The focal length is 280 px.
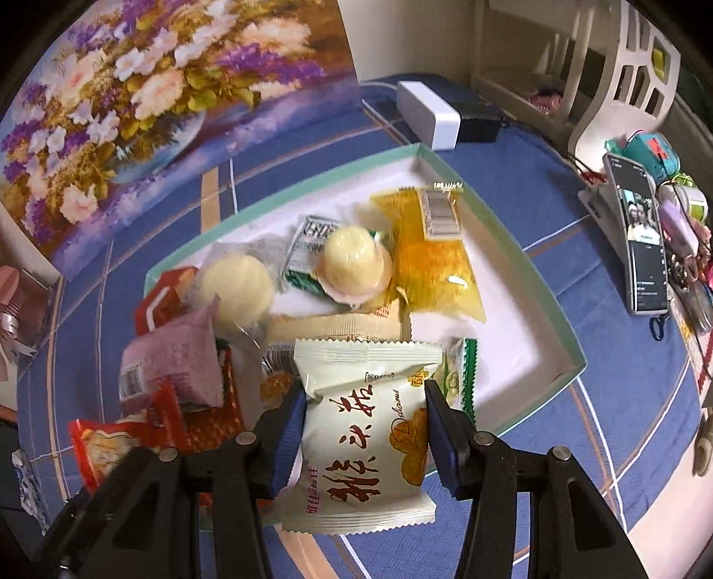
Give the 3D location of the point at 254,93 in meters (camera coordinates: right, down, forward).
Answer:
(-0.129, -0.267, 0.234)

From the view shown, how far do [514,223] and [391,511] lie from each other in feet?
0.77

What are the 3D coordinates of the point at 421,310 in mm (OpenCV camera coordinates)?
(38, -2, 168)

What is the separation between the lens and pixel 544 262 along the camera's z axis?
0.622ft

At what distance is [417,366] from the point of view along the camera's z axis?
4.41 inches

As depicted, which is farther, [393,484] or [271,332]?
[271,332]

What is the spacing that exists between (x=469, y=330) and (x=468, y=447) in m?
0.12

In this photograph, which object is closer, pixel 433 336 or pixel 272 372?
pixel 272 372

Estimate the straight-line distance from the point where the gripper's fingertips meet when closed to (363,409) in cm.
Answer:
2.6

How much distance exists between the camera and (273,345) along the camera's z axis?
0.474 feet

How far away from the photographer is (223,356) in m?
0.18

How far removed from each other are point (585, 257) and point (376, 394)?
23.3 centimetres

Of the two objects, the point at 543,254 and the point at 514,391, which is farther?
the point at 543,254

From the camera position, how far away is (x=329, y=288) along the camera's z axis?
171 millimetres

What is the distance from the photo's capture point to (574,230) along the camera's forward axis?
19.7cm

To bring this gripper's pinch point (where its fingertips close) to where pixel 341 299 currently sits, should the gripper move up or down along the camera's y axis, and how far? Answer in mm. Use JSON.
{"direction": "up", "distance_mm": 45}

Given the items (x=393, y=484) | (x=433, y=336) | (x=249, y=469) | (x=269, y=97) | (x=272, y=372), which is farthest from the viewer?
(x=269, y=97)

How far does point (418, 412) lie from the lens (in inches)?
4.04

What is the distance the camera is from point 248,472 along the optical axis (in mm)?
65

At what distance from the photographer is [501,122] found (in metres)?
0.22

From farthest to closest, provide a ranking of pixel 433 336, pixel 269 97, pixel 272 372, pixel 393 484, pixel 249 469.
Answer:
pixel 269 97 → pixel 433 336 → pixel 272 372 → pixel 393 484 → pixel 249 469

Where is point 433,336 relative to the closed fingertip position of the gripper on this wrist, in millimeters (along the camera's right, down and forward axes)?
(48, -21, 50)

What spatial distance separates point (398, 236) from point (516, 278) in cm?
9.3

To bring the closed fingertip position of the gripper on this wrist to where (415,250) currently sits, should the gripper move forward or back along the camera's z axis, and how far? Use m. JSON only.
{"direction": "forward", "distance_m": 0.028}

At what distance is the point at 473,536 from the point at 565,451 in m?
0.04

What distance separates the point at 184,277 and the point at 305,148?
201 millimetres

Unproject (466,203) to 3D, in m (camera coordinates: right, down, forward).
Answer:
(0.085, -0.088, 0.196)
